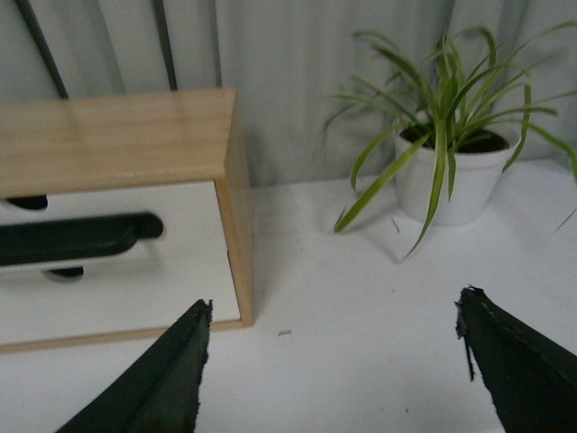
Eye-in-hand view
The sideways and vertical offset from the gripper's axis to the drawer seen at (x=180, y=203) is 105 millimeters to the left and 78 millimeters down.
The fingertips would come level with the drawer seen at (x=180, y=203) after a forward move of 210 millimeters.
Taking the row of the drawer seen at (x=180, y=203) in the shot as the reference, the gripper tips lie below it.
